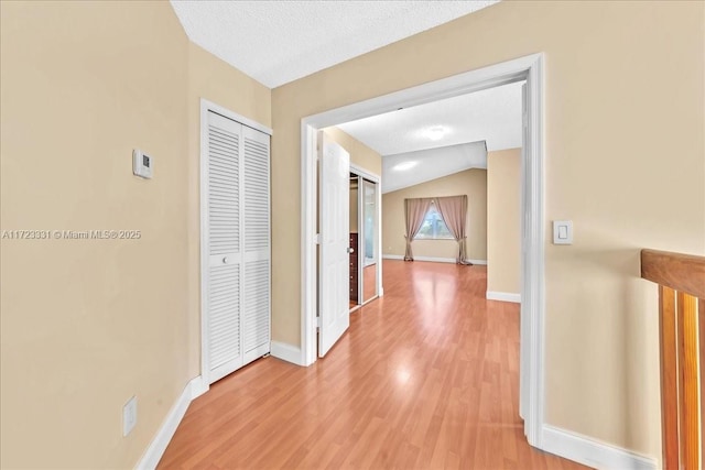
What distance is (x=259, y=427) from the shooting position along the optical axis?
1.56 m

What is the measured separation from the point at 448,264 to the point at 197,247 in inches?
318

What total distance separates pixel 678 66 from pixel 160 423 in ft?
9.77

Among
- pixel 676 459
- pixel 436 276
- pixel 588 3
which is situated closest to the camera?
pixel 676 459

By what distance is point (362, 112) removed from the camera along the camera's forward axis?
2.00m

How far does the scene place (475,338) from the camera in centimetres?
286

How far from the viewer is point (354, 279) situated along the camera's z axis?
413 centimetres

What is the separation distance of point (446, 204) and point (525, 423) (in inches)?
321

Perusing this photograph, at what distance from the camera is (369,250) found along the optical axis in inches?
179

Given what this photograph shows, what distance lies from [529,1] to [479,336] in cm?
280

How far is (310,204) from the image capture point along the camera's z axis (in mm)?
2273

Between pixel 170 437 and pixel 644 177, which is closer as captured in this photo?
pixel 644 177

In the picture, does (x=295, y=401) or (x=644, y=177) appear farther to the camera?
(x=295, y=401)

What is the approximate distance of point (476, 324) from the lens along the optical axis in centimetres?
330

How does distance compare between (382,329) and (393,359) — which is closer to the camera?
(393,359)

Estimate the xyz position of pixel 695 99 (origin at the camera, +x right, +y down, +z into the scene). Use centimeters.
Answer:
(145, -57, 114)

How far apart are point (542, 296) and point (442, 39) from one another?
5.31 ft

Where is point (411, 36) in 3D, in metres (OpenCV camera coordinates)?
(0.39, -1.30, 1.78)

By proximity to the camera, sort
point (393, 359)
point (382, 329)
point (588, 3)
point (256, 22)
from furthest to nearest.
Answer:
1. point (382, 329)
2. point (393, 359)
3. point (256, 22)
4. point (588, 3)

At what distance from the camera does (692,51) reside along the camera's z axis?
1150mm

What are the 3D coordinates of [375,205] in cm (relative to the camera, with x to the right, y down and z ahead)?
(39, -51, 462)

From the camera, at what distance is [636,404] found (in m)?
1.25

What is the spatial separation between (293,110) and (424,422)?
2.49m
